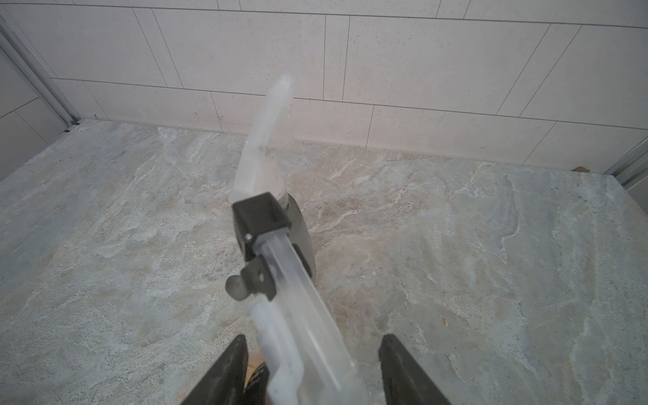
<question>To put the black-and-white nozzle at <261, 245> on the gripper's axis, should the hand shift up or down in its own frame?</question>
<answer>Move up.</answer>
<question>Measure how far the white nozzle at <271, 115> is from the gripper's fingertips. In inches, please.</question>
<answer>Close to 4.8 inches.</answer>
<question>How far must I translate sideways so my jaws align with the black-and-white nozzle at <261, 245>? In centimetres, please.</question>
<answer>Roughly 2.7 centimetres left.</answer>
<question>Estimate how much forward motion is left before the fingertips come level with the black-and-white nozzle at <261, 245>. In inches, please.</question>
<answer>Approximately 1.3 inches.</answer>
